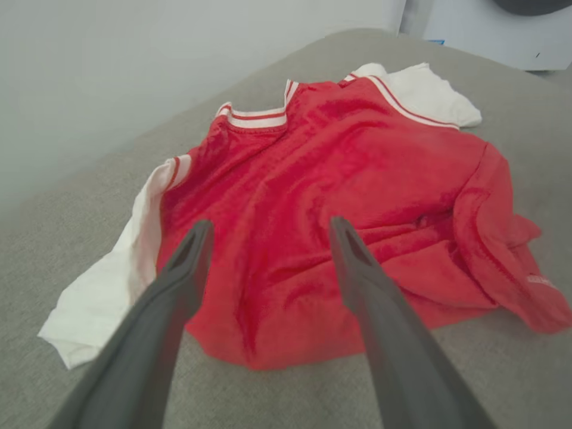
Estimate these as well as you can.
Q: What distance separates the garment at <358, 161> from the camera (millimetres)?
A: 257 mm.
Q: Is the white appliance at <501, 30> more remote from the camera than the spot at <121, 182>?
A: Yes.
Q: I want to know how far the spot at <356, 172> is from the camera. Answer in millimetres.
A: 253 mm.
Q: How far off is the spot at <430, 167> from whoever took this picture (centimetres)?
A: 22.7 cm.
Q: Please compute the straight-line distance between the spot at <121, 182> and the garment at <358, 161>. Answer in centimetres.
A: 22.6 cm.
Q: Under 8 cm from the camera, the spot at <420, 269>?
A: No.
